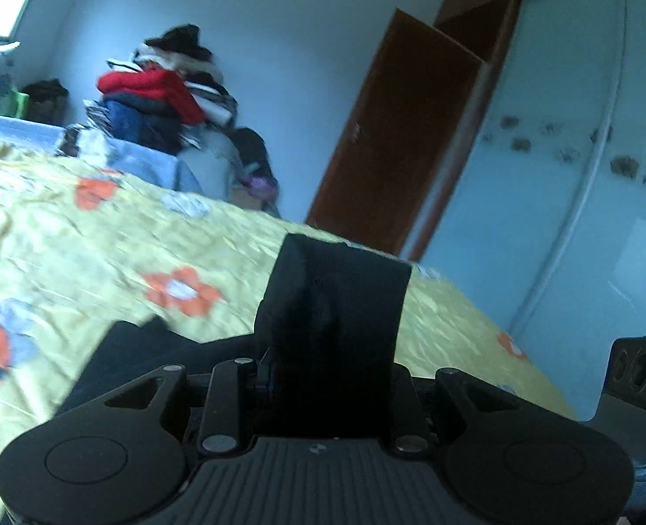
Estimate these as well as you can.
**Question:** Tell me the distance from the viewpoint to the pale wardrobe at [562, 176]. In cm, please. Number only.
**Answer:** 87.2

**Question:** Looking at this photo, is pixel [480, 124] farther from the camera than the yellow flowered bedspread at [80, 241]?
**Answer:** yes

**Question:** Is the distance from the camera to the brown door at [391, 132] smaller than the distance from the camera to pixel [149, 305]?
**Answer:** no

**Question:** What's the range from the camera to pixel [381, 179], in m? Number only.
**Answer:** 2.542

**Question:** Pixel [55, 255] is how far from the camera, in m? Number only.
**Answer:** 0.279

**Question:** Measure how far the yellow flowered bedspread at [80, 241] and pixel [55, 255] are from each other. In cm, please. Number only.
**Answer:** 5.0

